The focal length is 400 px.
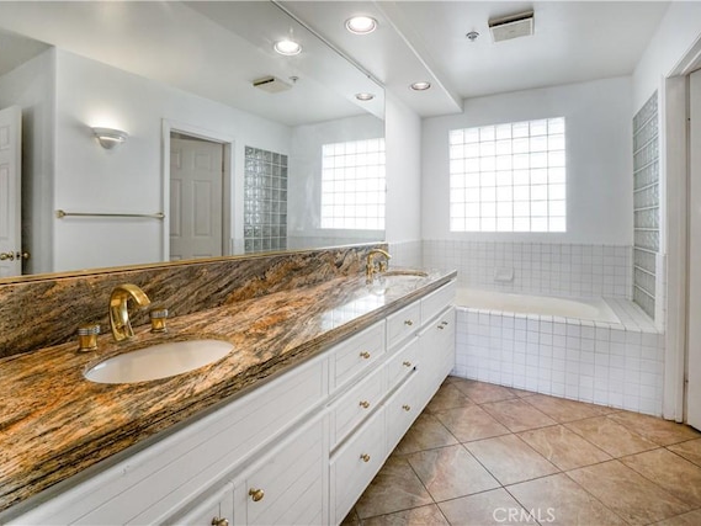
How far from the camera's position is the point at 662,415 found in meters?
2.39

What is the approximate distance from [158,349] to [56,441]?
55 centimetres

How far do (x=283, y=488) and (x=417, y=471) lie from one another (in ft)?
3.43

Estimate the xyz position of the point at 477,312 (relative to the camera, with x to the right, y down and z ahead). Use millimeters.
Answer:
(943, 366, 2954)

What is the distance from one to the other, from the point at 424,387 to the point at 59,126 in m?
2.01

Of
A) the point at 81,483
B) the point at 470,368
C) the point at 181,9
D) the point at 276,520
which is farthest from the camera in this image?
the point at 470,368

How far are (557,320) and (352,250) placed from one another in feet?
4.79

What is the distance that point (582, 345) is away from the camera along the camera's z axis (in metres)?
2.60

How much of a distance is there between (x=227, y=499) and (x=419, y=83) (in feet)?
9.83

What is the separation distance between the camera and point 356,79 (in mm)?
2624

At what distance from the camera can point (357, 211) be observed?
2.81 m

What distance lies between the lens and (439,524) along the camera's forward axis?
5.05 feet

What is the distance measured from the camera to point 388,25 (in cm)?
213

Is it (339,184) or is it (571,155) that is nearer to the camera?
(339,184)

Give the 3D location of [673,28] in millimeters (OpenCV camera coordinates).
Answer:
(1771, -1284, 2192)

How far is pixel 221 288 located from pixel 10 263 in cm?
68

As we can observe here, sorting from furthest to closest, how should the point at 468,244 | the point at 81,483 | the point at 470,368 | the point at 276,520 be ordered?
the point at 468,244 → the point at 470,368 → the point at 276,520 → the point at 81,483

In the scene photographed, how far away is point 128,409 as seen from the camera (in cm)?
69

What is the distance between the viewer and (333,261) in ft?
8.07

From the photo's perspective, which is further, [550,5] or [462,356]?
[462,356]

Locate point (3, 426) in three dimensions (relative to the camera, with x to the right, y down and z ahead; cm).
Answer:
(-55, 26, 62)

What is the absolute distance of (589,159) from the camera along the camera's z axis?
11.1ft

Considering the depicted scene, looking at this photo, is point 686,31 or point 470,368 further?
point 470,368
